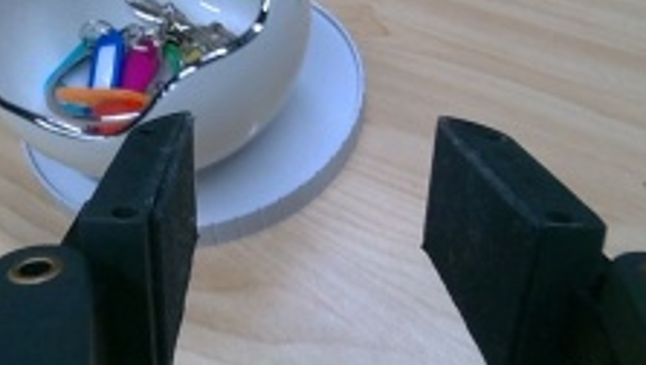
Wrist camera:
### What distance is the tags @ <111, 70> from the camera at?
0.272m.

### How do the spot at pixel <473, 146> and the spot at pixel <149, 267> compare, which is closer to the camera?
The spot at pixel <149, 267>.

### If I'm looking through this camera, how far away is the spot at pixel <595, 108>?
0.306m.

